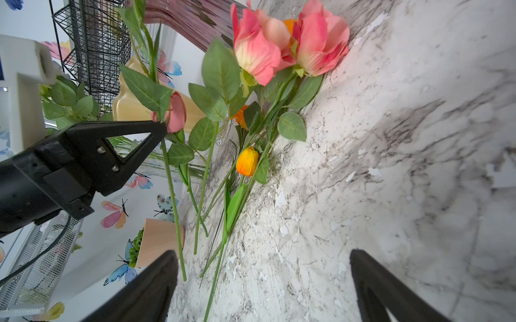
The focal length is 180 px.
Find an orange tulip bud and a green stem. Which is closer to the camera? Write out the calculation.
Orange tulip bud: at (248, 159), depth ≈ 28.6 cm
Green stem: at (214, 284), depth ≈ 34.7 cm
Comparison: 28.6 < 34.7
Answer: orange tulip bud
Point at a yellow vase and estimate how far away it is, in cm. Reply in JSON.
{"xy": [129, 110], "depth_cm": 34.1}
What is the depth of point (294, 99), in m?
0.240
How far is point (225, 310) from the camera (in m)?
0.296
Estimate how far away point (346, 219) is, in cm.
15.9
